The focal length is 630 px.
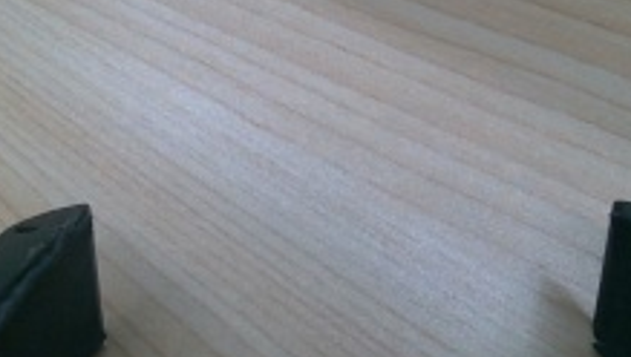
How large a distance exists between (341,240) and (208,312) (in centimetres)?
2.6

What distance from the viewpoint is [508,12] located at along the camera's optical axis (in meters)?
0.139

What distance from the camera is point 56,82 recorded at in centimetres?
12.6

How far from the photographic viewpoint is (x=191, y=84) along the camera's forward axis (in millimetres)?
126

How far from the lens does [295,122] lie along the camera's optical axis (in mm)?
123

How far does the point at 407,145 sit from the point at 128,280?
0.057m

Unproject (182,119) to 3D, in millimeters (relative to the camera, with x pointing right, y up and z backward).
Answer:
(-26, 12, -122)

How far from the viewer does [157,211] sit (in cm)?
11.2

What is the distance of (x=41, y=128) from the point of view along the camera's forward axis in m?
0.120

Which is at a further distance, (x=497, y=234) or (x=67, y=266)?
(x=497, y=234)

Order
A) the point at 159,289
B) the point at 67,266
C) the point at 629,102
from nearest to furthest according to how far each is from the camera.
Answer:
the point at 67,266 → the point at 159,289 → the point at 629,102

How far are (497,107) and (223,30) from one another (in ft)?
0.194

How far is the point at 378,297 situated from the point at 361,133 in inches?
1.31

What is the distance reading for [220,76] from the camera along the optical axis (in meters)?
0.128

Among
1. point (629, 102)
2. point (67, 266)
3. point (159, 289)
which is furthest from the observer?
point (629, 102)

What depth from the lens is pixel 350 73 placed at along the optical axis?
0.129 metres

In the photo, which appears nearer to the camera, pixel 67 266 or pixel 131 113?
pixel 67 266

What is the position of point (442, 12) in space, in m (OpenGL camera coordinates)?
(0.028, 0.036, -0.139)

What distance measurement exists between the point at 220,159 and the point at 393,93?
0.122ft

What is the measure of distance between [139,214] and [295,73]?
4.3cm

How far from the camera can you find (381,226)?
11.2cm

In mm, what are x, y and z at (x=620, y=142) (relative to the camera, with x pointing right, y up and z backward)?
(59, 7, -123)
